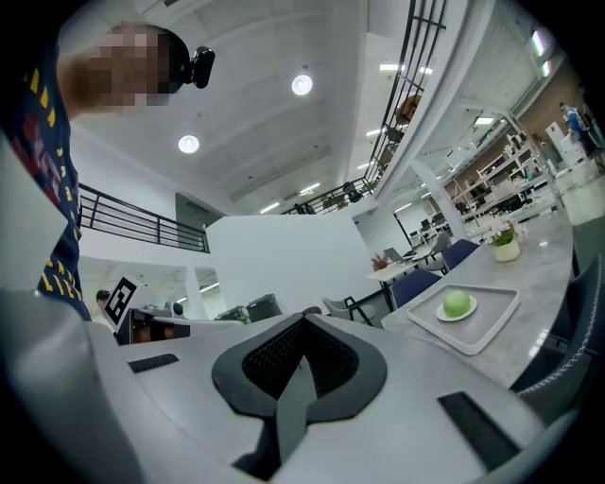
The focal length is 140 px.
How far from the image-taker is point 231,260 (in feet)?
11.795

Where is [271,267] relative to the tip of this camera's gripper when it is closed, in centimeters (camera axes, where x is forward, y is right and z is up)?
(333.6, -77.6, -53.1)

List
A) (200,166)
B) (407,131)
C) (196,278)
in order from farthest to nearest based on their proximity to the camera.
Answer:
1. (200,166)
2. (196,278)
3. (407,131)

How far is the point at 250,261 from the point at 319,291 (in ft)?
6.075

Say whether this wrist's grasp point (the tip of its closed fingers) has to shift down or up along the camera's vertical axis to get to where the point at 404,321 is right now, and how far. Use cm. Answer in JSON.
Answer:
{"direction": "down", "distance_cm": 28.9}

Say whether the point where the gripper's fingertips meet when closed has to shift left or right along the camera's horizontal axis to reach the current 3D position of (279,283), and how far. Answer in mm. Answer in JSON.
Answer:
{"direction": "left", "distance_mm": 580}

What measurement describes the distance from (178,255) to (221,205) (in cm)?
346.4

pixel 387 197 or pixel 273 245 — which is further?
pixel 387 197

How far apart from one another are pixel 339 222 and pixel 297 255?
134.4 centimetres

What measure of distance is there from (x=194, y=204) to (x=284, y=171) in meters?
4.192

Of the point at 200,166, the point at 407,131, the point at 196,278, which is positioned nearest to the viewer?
the point at 407,131

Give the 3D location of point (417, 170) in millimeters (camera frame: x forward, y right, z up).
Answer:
(2508, 2543, 1651)

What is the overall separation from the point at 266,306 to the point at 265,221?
6.962ft

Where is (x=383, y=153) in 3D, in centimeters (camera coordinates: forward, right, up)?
(361.1, 241.9, 275.9)

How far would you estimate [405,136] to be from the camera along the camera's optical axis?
220.1cm

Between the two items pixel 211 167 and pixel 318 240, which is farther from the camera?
pixel 211 167

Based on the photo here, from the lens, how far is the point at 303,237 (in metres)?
3.516

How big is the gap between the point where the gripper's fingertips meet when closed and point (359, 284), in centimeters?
352.3

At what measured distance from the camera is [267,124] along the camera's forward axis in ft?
12.748

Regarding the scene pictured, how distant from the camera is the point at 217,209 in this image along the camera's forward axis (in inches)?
204.87

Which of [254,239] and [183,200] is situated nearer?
[254,239]

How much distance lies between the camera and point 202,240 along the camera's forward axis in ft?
12.897

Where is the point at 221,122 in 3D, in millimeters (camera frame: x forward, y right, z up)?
(3177, -2458, 3656)

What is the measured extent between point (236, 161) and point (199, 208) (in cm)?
256.4

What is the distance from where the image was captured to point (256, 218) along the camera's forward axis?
3719 mm

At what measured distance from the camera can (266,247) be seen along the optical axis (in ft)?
11.639

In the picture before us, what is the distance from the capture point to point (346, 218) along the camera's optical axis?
11.538 feet
